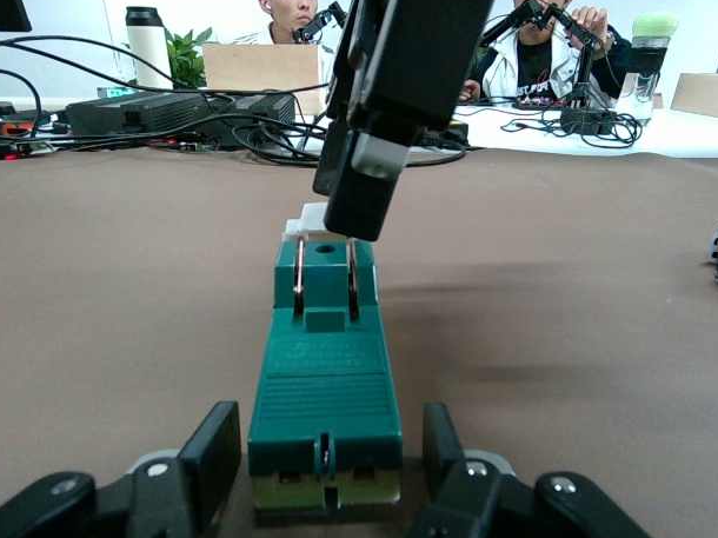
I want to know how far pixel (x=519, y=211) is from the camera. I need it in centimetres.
approximately 39.7cm

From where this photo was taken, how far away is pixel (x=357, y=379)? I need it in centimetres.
approximately 14.7cm

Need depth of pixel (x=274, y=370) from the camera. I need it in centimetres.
approximately 15.1cm

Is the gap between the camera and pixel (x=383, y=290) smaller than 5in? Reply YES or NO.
NO

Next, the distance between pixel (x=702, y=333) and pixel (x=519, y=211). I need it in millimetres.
approximately 195mm

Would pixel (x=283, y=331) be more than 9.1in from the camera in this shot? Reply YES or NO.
NO

